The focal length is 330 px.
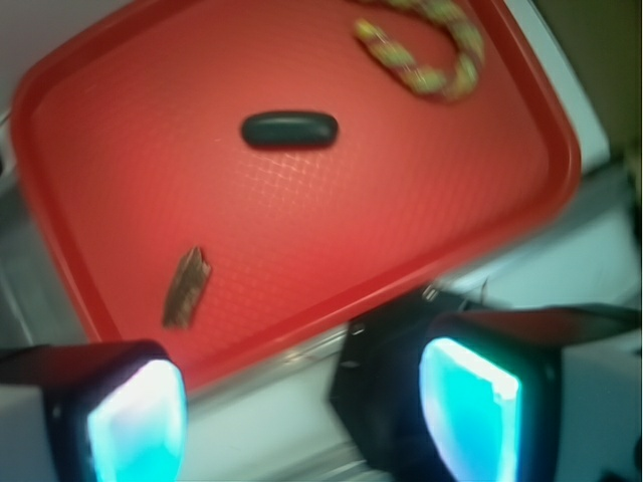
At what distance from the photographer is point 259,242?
0.258 m

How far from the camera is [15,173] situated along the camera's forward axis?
273 mm

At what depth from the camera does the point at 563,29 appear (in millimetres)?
238

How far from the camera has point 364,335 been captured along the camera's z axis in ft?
0.802

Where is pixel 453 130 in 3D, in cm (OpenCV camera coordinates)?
(11.3, -8.8, 24.8)

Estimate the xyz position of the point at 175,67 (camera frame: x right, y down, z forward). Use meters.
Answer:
(-0.105, -0.143, 0.258)

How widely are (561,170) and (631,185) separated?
0.241ft

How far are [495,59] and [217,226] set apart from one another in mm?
253

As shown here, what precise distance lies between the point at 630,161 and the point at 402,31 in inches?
8.33

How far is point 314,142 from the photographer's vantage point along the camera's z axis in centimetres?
24.5

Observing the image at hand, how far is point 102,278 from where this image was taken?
26.6 centimetres

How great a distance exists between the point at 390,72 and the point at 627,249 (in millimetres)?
240

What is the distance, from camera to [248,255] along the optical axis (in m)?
0.258

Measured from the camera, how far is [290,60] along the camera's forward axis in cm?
25.3

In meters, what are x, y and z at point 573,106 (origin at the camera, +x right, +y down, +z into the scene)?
(0.215, -0.112, 0.245)

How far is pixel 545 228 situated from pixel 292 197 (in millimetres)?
198

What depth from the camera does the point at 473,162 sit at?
248mm

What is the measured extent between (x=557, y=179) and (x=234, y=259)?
0.837ft
